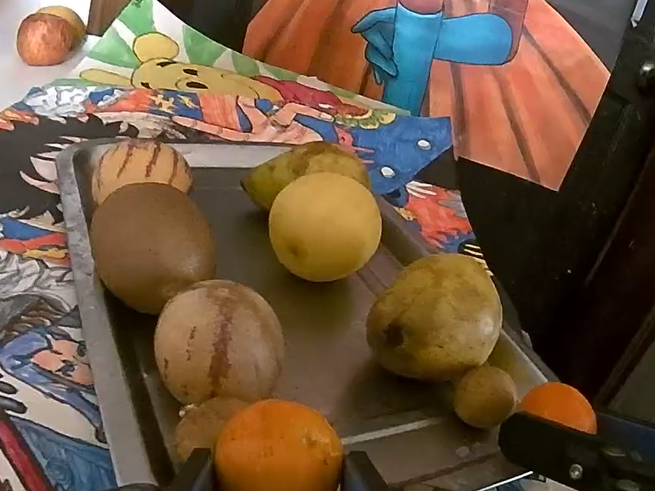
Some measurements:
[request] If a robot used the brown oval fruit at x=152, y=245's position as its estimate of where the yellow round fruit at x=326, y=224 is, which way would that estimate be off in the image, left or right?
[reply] left
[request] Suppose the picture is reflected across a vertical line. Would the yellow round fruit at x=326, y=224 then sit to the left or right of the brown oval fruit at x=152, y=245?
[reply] left
